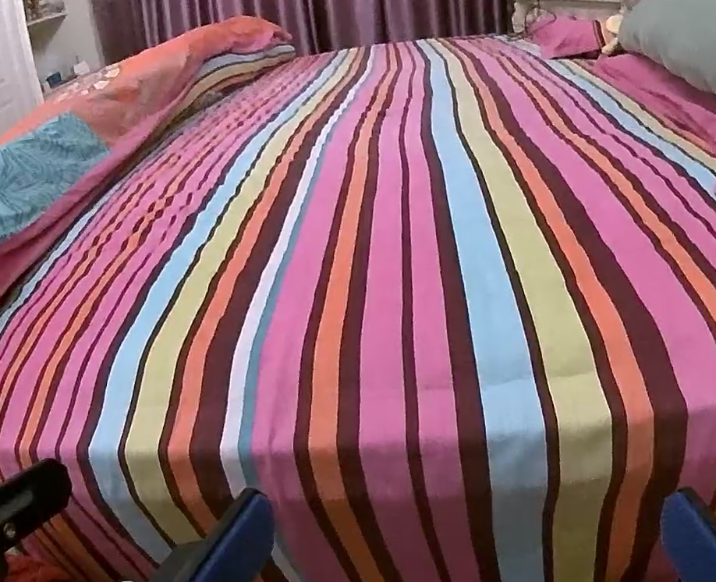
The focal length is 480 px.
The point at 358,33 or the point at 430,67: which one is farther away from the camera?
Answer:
the point at 358,33
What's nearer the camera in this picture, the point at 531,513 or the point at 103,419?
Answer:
the point at 531,513
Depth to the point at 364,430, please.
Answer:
0.252 metres
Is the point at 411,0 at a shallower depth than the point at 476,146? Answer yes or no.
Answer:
no
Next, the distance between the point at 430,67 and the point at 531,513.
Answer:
0.984 metres
